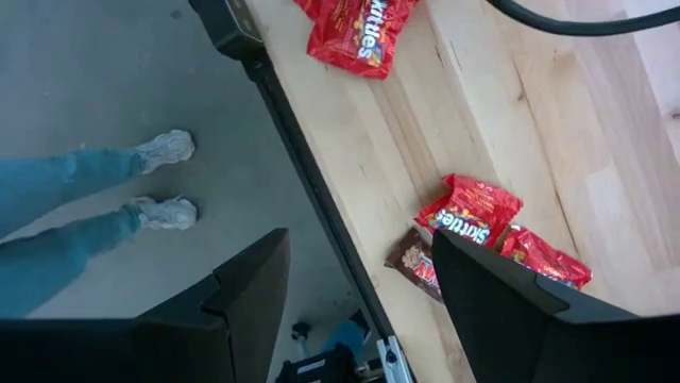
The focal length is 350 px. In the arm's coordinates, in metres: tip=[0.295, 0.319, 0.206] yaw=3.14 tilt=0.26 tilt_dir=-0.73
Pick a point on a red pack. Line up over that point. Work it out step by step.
Red pack: pixel (527, 249)
Where the gripper would land: (396, 168)
Gap right in the picture ≈ 0.114 m
Gap up in the picture ≈ -0.068 m
Picture right, in the arm's axes = (cos(yaw), sin(yaw)) = (cos(3.14), sin(3.14)) = (-1.000, 0.002)
Picture up, in the arm's axes = (-sin(yaw), cos(yaw)) = (-0.002, -1.000)
Move = gap right * picture right + gap up * picture up = 0.114 * (-1.000, 0.002) + (-0.068) * (-0.002, -1.000) = (-0.114, 0.068) m
Goal = tip + move = (0.295, 0.319) + (-0.114, 0.068) = (0.181, 0.387) m
Length of the move = sqrt((-0.114)^2 + 0.068^2) = 0.133 m
Lined up to begin with (within 0.02 m)? 0.133 >= 0.02, so no
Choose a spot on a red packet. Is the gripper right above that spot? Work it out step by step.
Red packet: pixel (359, 25)
Where the gripper would land: (396, 168)
Gap right in the picture ≈ -0.031 m
Gap up in the picture ≈ 0.117 m
Picture right, in the arm's axes = (cos(yaw), sin(yaw)) = (cos(3.14), sin(3.14)) = (-1.000, 0.002)
Picture up, in the arm's axes = (-sin(yaw), cos(yaw)) = (-0.002, -1.000)
Move = gap right * picture right + gap up * picture up = -0.031 * (-1.000, 0.002) + 0.117 * (-0.002, -1.000) = (0.031, -0.117) m
Goal = tip + move = (0.295, 0.319) + (0.031, -0.117) = (0.326, 0.202) m
Length of the move = sqrt(0.031^2 + (-0.117)^2) = 0.121 m
Lined up (within 0.02 m)? 0.121 >= 0.02, so no
